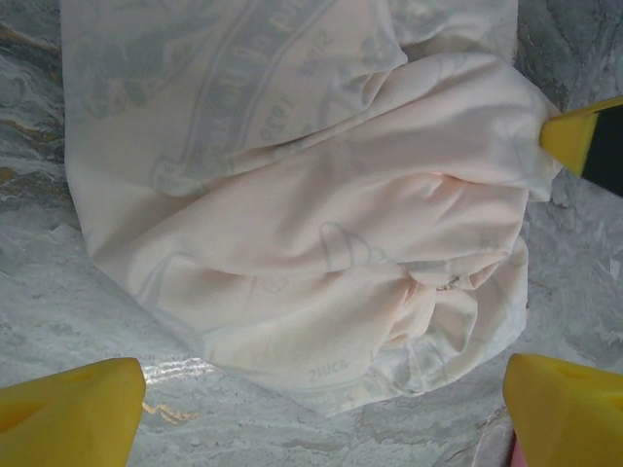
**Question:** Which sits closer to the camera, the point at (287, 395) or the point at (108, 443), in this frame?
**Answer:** The point at (108, 443) is closest.

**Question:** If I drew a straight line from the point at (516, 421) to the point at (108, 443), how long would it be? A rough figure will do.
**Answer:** roughly 9 centimetres

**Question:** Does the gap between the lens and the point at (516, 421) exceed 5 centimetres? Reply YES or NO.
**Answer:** YES.

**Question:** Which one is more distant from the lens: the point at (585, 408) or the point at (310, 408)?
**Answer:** The farther one is the point at (310, 408).

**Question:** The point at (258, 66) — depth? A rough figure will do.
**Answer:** Roughly 15 centimetres from the viewpoint.

